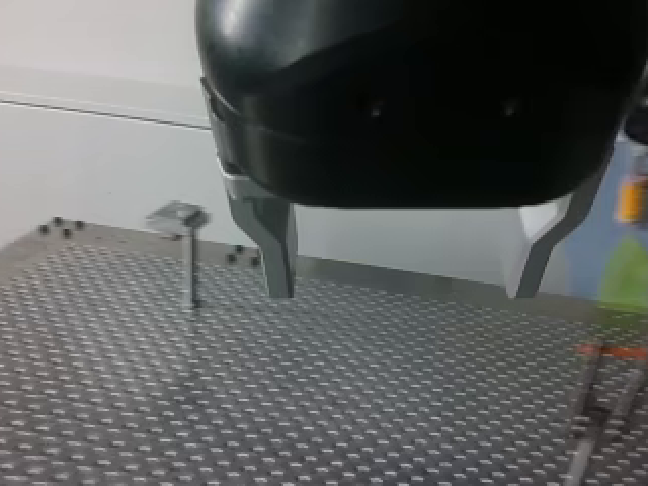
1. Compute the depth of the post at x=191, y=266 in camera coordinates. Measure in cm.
62.7
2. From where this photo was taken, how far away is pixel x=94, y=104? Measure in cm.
126.6
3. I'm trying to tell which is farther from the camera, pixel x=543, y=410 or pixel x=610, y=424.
pixel x=543, y=410
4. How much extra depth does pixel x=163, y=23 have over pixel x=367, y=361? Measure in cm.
84.0
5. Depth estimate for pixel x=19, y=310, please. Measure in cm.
61.4
